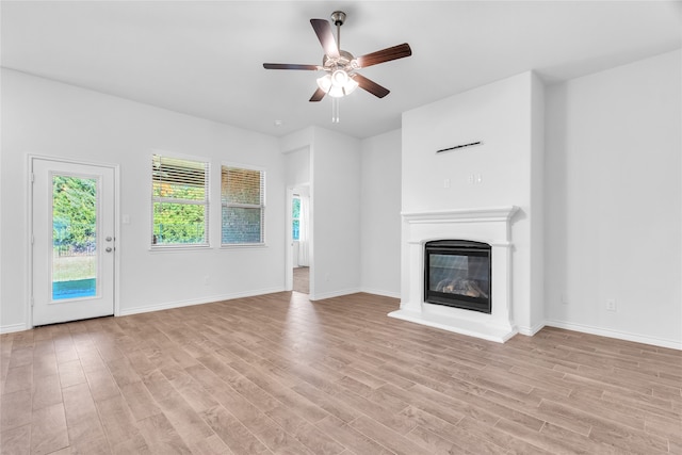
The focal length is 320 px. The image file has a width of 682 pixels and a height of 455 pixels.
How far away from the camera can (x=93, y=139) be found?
4137 millimetres

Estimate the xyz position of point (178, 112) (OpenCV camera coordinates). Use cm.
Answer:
(-246, -174, 483)

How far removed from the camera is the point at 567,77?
145 inches

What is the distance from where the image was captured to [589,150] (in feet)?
11.8

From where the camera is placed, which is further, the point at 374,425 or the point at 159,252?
the point at 159,252

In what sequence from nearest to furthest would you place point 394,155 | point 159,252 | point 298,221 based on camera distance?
point 159,252 → point 394,155 → point 298,221

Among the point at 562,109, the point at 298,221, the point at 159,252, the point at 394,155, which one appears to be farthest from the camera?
the point at 298,221

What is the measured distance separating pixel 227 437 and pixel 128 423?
65 cm

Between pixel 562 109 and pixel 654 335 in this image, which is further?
pixel 562 109

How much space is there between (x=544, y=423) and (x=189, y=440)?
2045 mm

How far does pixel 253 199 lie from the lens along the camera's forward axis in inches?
229

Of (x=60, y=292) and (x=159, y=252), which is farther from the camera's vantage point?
(x=159, y=252)

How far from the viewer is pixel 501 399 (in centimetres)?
218

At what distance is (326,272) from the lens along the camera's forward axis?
5.55 meters

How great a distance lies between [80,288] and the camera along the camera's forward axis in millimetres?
4059

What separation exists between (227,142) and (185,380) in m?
4.01

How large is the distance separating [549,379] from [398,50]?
278 cm

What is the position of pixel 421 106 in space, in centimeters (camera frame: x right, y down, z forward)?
(114, -172, 452)

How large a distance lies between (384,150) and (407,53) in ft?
10.9

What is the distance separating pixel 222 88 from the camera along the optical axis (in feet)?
13.1

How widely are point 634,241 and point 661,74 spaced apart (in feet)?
5.58

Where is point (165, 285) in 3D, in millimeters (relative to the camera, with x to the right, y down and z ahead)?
(-2585, 849, 4711)

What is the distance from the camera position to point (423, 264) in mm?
4375
